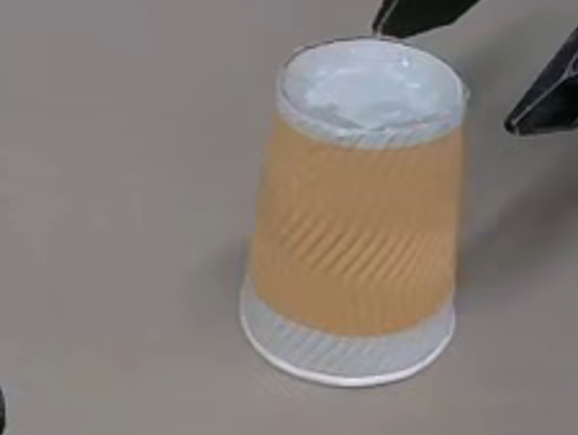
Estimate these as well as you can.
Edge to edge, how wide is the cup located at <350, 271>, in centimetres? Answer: 6 centimetres
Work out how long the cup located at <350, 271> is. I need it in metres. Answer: 0.10 metres
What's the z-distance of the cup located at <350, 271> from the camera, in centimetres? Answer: 29 centimetres
